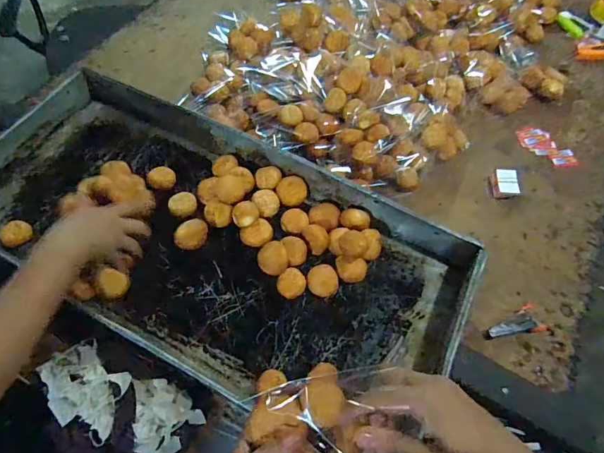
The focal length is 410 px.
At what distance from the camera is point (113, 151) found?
2.667 ft

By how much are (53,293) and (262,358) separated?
302mm

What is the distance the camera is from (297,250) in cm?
66.9

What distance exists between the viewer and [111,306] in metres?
0.626

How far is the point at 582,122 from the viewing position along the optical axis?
3.107ft

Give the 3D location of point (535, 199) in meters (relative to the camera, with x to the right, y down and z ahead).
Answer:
(0.461, -0.054, 0.837)

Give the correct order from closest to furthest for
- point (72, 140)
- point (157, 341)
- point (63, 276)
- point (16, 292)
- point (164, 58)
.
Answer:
1. point (16, 292)
2. point (63, 276)
3. point (157, 341)
4. point (72, 140)
5. point (164, 58)

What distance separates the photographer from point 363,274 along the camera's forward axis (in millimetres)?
671

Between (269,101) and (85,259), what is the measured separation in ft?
1.587

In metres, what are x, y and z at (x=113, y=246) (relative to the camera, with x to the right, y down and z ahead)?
(-0.291, 0.031, 0.624)

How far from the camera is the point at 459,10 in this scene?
105.4cm

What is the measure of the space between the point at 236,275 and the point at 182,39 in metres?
0.687

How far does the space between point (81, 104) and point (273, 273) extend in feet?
1.787

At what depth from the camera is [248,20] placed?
0.966 meters

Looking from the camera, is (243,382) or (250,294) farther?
(250,294)

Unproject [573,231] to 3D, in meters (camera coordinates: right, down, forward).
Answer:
(0.511, 0.008, 0.802)

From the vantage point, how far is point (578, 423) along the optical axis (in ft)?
2.165

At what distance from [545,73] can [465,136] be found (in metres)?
0.272

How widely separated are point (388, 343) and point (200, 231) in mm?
343

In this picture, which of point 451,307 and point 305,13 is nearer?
point 451,307

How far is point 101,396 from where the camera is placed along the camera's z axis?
1.773ft

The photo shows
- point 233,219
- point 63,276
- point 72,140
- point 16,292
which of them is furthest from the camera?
point 72,140

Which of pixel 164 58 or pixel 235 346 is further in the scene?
pixel 164 58
